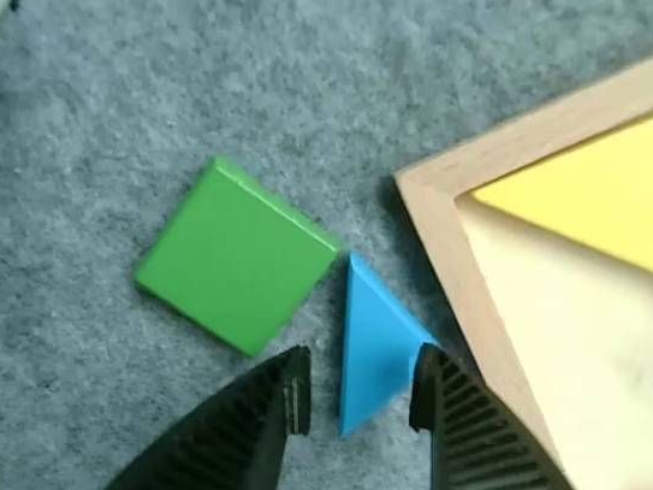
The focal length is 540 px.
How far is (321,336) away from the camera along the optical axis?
0.136m

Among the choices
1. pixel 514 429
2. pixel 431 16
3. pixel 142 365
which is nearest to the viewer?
pixel 514 429

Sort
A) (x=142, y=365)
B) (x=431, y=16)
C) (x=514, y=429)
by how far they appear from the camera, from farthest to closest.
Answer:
(x=142, y=365)
(x=431, y=16)
(x=514, y=429)

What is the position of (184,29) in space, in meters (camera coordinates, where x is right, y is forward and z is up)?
(-0.031, 0.121, 0.047)

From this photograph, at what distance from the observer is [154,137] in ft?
0.414

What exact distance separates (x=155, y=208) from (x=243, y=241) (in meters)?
0.025

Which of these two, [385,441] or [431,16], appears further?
[385,441]

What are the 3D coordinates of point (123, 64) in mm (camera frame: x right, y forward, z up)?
(-45, 122, 40)

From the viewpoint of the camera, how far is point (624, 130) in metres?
0.114

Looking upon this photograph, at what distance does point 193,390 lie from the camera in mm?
140

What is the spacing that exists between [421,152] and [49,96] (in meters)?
0.085

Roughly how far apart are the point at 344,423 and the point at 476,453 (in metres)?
0.050

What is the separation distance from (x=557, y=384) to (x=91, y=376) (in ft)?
0.392

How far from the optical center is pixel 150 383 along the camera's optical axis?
14.1cm

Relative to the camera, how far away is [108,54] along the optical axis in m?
0.122

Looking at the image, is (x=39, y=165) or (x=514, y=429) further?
(x=39, y=165)

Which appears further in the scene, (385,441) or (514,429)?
(385,441)

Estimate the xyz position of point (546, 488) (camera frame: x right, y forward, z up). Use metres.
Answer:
(0.034, 0.081, -0.037)

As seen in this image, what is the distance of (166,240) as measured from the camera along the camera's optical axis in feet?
0.401

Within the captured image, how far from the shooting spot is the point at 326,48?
0.396 ft

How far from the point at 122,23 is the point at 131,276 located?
57mm

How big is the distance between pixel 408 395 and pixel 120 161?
0.091 m

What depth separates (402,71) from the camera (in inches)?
4.77
